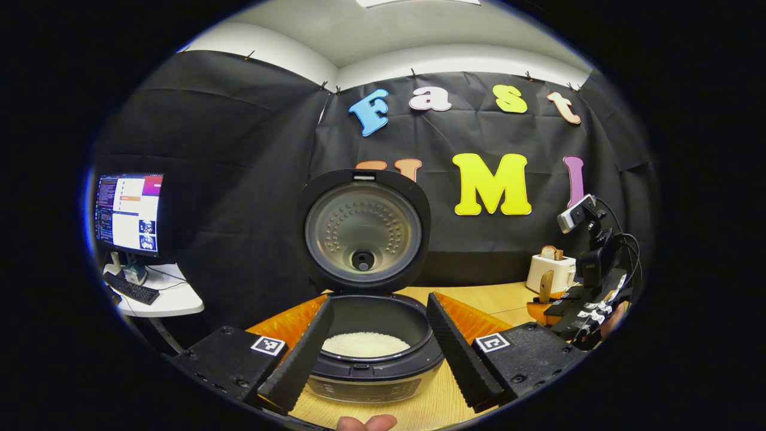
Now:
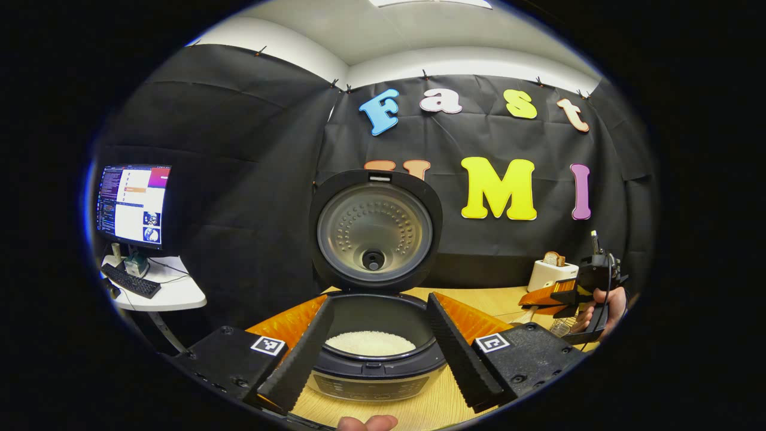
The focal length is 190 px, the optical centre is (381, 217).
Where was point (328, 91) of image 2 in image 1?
[318, 94]
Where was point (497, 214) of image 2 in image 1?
[490, 210]
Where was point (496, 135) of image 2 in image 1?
[487, 131]
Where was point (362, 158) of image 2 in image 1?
[354, 160]
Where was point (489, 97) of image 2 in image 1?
[478, 93]
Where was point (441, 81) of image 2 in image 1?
[430, 79]
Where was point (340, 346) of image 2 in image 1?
[332, 348]
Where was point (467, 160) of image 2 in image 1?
[459, 156]
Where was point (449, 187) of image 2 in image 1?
[442, 184]
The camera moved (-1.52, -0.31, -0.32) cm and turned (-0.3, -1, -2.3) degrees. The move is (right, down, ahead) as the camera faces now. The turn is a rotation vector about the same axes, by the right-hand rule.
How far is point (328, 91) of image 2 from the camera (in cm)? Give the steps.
Same point in image 1: (318, 94)
Lens distortion: too large to triangulate
Depth ≈ 96.0 cm
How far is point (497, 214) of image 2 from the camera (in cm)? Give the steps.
Same point in image 1: (490, 210)
Lens distortion: too large to triangulate
Depth ≈ 66.8 cm
